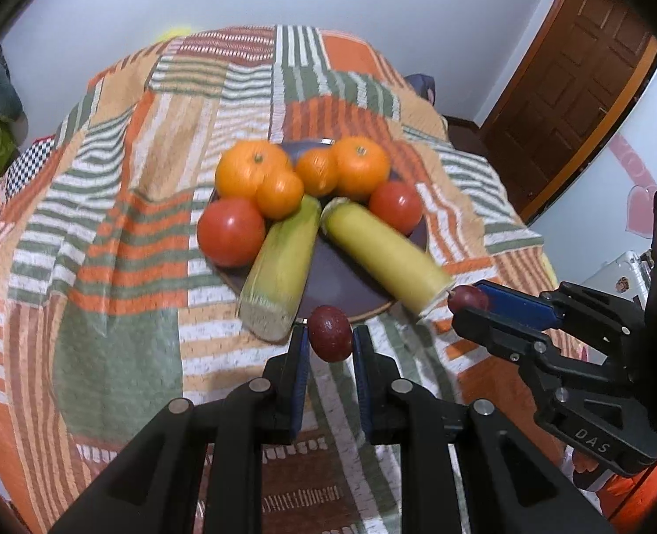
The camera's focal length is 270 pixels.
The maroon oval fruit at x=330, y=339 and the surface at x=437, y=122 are 20.0 in apart.
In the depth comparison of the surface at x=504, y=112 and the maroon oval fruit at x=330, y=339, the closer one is the maroon oval fruit at x=330, y=339.
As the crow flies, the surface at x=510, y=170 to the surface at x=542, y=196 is 33.9 in.
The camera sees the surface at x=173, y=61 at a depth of 10.8 in.
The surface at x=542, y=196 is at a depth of 36.6 in.
